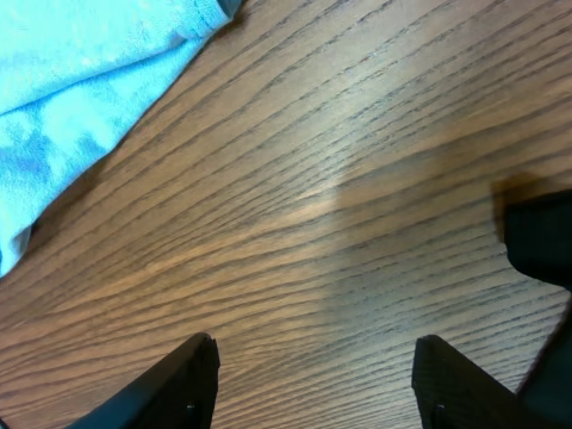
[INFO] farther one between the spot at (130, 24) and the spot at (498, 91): The spot at (130, 24).
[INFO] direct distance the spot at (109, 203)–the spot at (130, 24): 3.5 inches.
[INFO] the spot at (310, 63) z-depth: 6.2 inches.
